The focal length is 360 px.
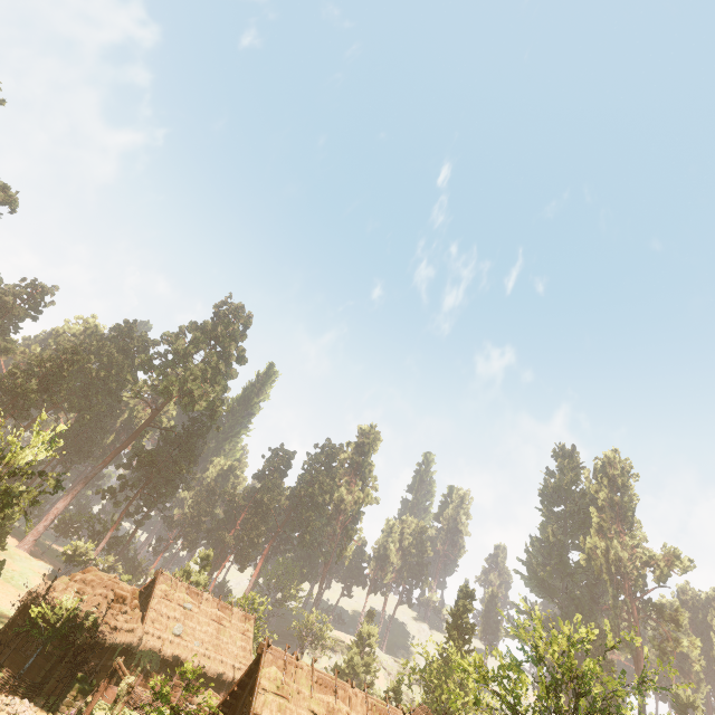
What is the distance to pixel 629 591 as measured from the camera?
229ft

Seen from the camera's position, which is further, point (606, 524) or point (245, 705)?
point (606, 524)

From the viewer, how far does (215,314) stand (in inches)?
3093

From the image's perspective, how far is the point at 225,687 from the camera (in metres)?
33.2

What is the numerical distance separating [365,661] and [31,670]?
4379 cm

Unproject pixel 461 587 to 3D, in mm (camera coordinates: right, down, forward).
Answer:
(16463, 36183, 56344)

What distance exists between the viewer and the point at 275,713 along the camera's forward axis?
18.8 meters

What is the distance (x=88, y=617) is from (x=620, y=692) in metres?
32.9

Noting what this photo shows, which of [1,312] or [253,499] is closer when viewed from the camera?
[1,312]

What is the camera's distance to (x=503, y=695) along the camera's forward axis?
68.6 ft

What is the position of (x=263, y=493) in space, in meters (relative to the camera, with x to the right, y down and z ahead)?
(-20.58, 29.59, 77.94)

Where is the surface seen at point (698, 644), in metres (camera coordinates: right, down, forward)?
(55.43, 46.54, 58.06)

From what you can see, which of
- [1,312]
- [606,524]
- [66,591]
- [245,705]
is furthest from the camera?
[606,524]

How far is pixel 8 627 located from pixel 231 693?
58.2 feet

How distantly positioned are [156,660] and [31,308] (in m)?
58.5

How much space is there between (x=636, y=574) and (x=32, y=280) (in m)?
123

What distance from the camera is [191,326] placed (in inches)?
2830

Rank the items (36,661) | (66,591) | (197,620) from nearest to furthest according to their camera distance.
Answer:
(36,661) < (66,591) < (197,620)

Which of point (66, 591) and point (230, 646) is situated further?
point (230, 646)

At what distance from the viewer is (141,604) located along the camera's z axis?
34.1 meters

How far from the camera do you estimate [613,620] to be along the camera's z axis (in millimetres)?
64812

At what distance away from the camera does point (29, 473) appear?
28.7 meters

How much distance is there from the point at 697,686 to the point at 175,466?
4422 inches
